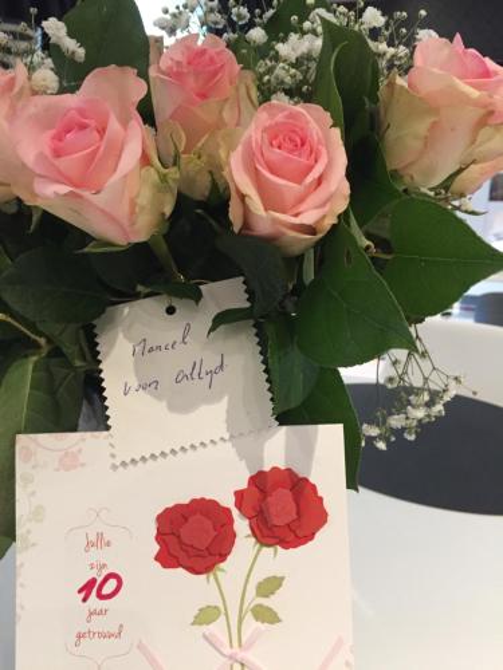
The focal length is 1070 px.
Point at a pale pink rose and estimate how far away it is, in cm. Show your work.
Position in the image: (90, 156)
Endpoints: (74, 94), (112, 241)
Apparent size = sqrt((112 - 74)^2 + (241 - 94)^2) = 152 px
Actual size: about 5.9 cm
Depth = focal length * actual size / apparent size = 1070 * 5.9 / 152 = 41.5 cm
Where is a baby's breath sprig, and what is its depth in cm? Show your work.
Position in the image: (412, 397)
Endpoints: (377, 448), (433, 361)
Apparent size = sqrt((433 - 377)^2 + (448 - 361)^2) = 103 px
Actual size: about 5.2 cm
Depth = focal length * actual size / apparent size = 1070 * 5.2 / 103 = 54.0 cm
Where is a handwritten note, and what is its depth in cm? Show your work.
Position in the image: (180, 374)
Endpoints: (107, 402), (256, 345)
Apparent size = sqrt((256 - 107)^2 + (402 - 345)^2) = 160 px
Actual size: about 7.0 cm
Depth = focal length * actual size / apparent size = 1070 * 7.0 / 160 = 46.8 cm
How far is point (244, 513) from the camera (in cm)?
48.1
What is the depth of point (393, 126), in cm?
44.9
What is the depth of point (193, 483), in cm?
48.1
